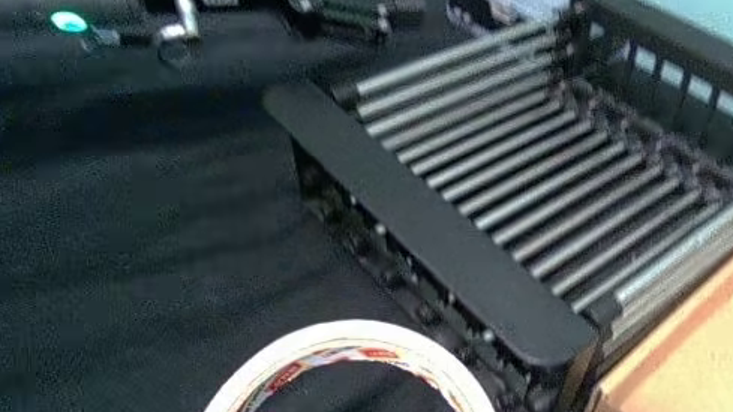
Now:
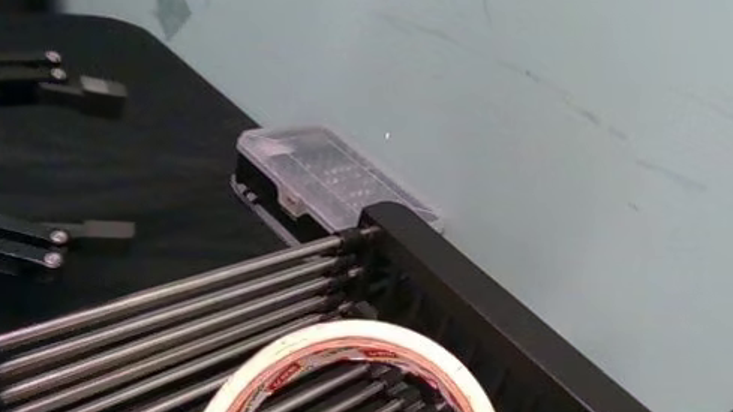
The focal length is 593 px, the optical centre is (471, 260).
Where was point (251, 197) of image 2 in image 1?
[467, 17]
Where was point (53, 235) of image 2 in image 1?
[379, 9]
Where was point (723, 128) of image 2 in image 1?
out of view
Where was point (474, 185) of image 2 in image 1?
out of view
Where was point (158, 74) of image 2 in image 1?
out of view
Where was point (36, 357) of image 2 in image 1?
[376, 107]
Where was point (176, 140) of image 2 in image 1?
out of view
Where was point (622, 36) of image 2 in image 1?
out of view
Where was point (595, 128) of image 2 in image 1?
out of view
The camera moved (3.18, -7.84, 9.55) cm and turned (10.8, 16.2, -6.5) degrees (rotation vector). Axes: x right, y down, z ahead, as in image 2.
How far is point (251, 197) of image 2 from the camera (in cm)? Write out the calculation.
Match in image 1: (467, 17)
Lens distortion: small
Without the rotation = (467, 17) rotated by (-10.8, -16.2, 6.5) degrees = (321, 125)
Shift in y = 125 − 197 = -72 px
Pixels from centre = 125 − 260 = -135 px
Depth = (focal length × move down − pixels from centre × move ahead) ÷ shift = (593 × (-7.84) − (-135) × 9.55) ÷ (-72) = (-4649.12 − (-1289.25)) ÷ (-72) = -3359.87 ÷ (-72) = 46.7 cm
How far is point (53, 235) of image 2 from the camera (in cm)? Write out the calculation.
Match in image 1: (379, 9)
Lens distortion: small
Without the rotation = (379, 9) rotated by (-10.8, -16.2, 6.5) degrees = (231, 100)
Shift in x = 231 − 53 = 178 px
Pixels from centre = 231 − 471 = -240 px
Depth = (focal length × move right − pixels from centre × move ahead) ÷ shift = (593 × 3.18 − (-240) × 9.55) ÷ 178 = (1885.74 − (-2292)) ÷ 178 = 4177.74 ÷ 178 = 23.5 cm
